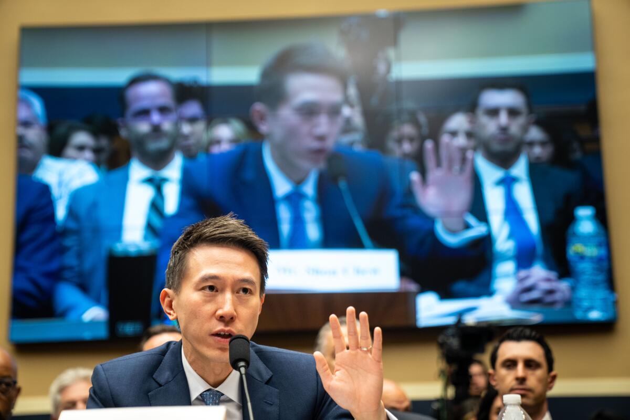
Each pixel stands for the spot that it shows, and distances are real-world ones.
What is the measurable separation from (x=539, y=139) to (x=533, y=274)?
1099 mm

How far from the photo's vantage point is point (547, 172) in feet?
38.6

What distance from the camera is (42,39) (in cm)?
1246

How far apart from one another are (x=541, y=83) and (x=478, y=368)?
3.47m

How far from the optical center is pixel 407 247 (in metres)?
11.7

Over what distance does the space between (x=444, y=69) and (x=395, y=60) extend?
41cm

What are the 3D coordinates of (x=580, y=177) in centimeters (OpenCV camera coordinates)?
(206, -25, 1173)

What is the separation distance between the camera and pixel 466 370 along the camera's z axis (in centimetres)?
754

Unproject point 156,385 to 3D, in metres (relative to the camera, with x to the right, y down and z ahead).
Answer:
(-0.39, 0.43, 3.67)

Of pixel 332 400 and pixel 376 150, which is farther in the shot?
pixel 376 150

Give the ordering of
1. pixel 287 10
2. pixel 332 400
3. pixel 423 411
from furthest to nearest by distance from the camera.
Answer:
pixel 287 10
pixel 423 411
pixel 332 400

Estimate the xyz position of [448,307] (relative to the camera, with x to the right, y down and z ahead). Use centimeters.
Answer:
(102, 74, 1149)

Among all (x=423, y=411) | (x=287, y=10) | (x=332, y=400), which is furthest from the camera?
(x=287, y=10)

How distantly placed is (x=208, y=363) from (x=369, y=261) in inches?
315

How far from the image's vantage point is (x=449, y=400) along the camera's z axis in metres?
8.09

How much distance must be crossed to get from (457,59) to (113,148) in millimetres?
2859

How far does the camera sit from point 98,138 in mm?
12125

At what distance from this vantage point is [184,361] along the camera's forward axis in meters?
3.77

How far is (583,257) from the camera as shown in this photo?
454 inches

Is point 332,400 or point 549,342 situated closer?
point 332,400

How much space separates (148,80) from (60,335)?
2198 mm

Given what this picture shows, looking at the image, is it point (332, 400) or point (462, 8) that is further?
point (462, 8)

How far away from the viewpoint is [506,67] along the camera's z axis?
476 inches
